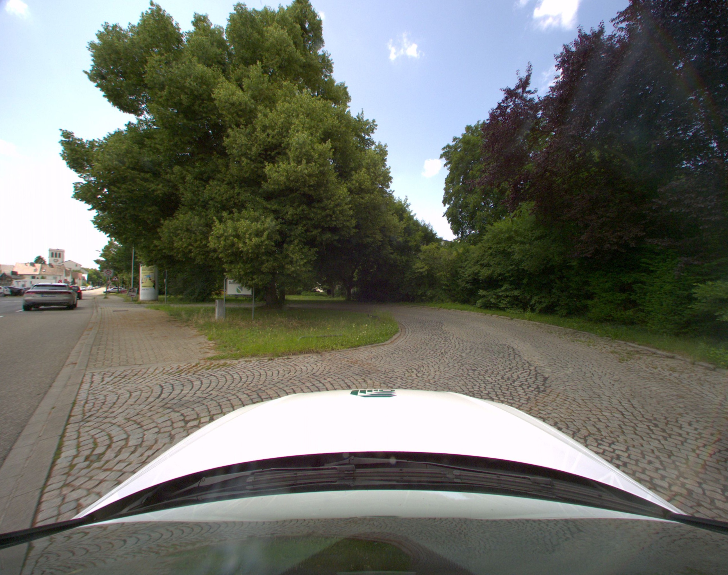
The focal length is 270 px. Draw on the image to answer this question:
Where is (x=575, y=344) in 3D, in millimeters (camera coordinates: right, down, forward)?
(5613, 1565, 7389)

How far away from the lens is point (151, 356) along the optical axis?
571 centimetres

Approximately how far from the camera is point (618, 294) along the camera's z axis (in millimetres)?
9520

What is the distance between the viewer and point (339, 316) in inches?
461

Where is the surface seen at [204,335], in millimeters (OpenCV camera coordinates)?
(-4708, 1388, 7808)

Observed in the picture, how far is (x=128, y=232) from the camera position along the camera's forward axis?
12.4m

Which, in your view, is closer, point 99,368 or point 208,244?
point 99,368

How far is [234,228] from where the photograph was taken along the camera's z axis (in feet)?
31.9

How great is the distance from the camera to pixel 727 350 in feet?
18.1

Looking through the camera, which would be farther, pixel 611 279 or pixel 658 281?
pixel 611 279

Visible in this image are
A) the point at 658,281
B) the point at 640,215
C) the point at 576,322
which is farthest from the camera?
the point at 576,322

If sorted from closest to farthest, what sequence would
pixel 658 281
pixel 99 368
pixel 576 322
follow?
1. pixel 99 368
2. pixel 658 281
3. pixel 576 322

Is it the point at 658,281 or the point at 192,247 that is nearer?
the point at 658,281

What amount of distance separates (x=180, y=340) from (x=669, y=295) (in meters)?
13.0

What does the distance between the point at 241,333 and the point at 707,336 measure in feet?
40.4

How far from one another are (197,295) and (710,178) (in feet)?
102

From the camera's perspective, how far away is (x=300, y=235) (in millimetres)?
10422

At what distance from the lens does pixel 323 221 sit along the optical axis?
10.3 metres

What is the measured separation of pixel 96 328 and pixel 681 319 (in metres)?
16.8

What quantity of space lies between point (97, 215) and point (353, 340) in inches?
481

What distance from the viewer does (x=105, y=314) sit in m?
12.4

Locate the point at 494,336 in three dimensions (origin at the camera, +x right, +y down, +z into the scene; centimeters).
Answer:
(397, 157, 861)

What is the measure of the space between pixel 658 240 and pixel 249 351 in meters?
10.7
